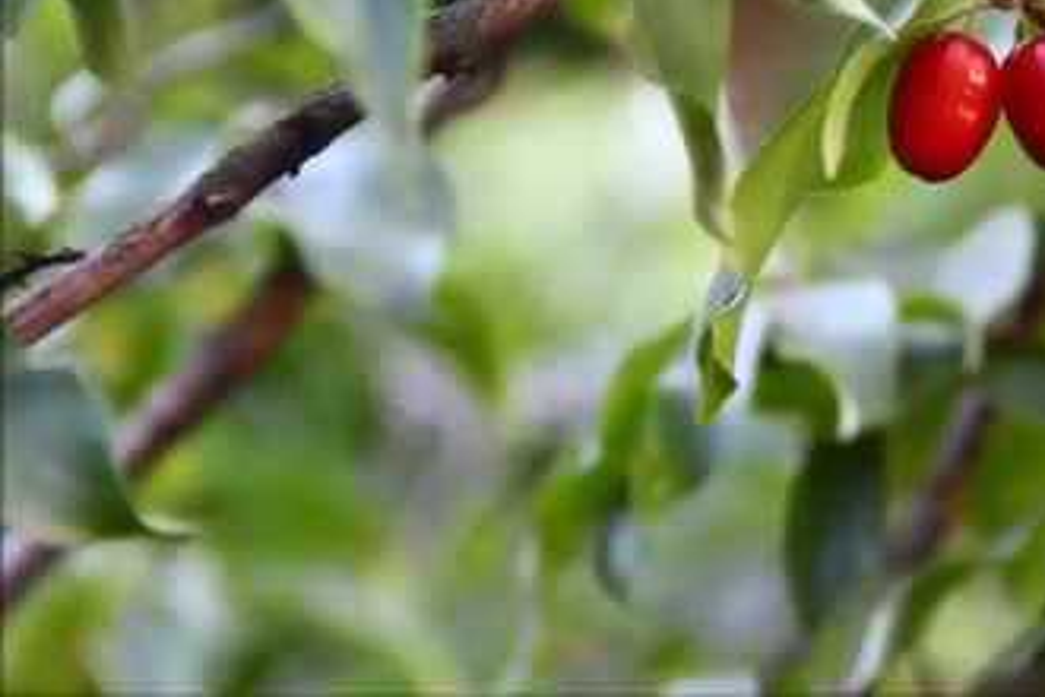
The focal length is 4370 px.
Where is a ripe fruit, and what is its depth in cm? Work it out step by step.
Pixel: (945, 106)
Endpoints: (926, 179), (961, 33)
Size in the image = √((961 − 926)² + (179 − 33)²) = 150 px
Real size ≈ 1.6 cm
Depth = focal length × real size / size in the image = 4370 × 1.6 / 150 = 46.6 cm
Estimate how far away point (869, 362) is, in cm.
63.4
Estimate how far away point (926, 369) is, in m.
0.682
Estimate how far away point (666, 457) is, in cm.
64.4
